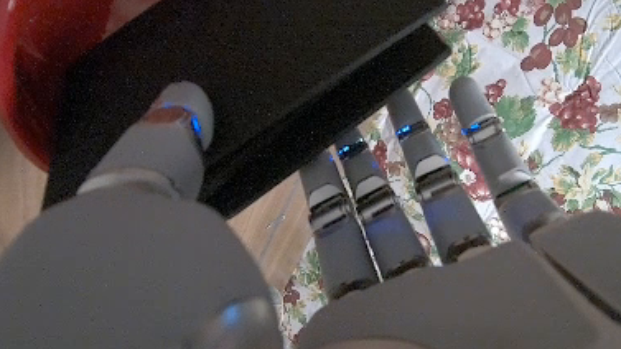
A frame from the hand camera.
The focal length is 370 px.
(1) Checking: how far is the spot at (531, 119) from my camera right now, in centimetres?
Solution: About 65.2 centimetres from the camera.
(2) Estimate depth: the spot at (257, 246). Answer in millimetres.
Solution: 665 millimetres from the camera.
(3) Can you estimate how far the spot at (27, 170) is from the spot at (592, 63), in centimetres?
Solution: 76.9 centimetres
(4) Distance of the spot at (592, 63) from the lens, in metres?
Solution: Somewhere near 0.585 metres.
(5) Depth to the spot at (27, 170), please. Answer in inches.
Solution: 9.9 inches from the camera.
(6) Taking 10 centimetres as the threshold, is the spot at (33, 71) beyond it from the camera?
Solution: Yes
